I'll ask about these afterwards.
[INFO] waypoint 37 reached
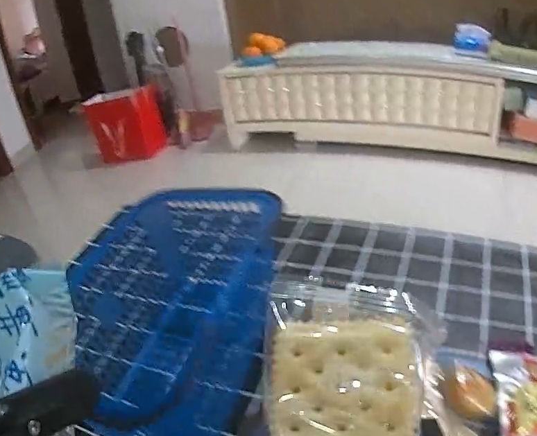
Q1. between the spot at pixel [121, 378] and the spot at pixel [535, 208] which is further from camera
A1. the spot at pixel [535, 208]

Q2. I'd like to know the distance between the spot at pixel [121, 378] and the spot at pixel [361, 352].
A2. around 0.38 m

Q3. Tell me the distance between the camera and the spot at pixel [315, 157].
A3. around 1.73 m

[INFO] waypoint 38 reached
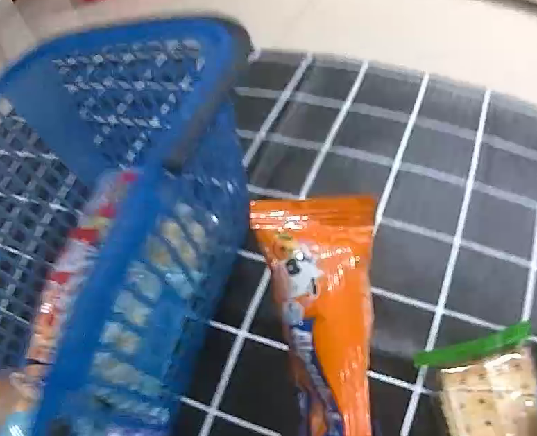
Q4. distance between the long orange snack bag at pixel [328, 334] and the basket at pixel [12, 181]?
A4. around 0.33 m

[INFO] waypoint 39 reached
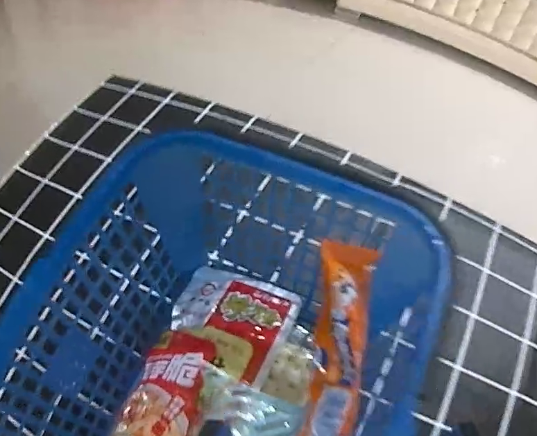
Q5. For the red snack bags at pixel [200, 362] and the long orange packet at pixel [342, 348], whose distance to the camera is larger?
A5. the red snack bags

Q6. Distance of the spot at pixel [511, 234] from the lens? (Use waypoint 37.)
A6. around 1.15 m

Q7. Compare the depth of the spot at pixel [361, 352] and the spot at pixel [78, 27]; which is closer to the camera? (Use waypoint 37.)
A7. the spot at pixel [361, 352]

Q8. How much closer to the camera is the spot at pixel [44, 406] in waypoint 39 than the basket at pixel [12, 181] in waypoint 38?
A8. 0.14 m

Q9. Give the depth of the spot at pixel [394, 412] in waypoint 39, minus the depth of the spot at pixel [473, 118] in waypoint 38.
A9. -0.15 m

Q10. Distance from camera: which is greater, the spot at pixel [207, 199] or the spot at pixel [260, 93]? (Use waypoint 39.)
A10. the spot at pixel [260, 93]

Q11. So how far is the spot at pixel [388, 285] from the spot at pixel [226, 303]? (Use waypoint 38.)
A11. around 0.09 m

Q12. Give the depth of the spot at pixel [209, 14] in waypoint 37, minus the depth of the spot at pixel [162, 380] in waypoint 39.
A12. 1.71 m

